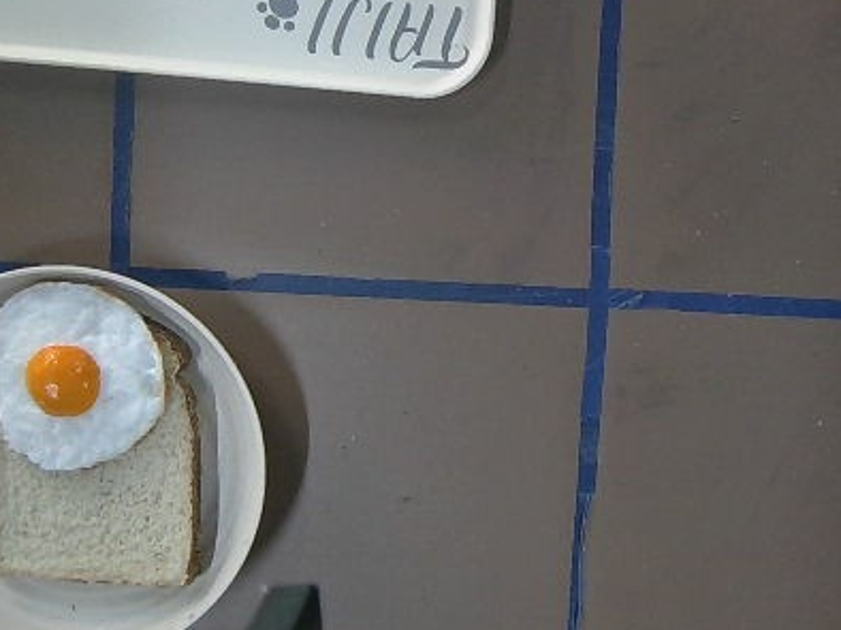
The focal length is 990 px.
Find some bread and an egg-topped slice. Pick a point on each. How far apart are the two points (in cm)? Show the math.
Bread: pixel (116, 520), depth ≈ 49.7 cm
Egg-topped slice: pixel (73, 381), depth ≈ 47.8 cm
Gap in the image plane ≈ 7.4 cm
Depth gap = 49.7 - 47.8 = 1.9 cm
Distance = √(gap in the image plane² + depth gap²) = √(7.4² + 1.9²) = 7.6 cm
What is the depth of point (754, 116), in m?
0.505
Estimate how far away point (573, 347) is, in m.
0.512
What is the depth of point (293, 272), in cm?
50.9
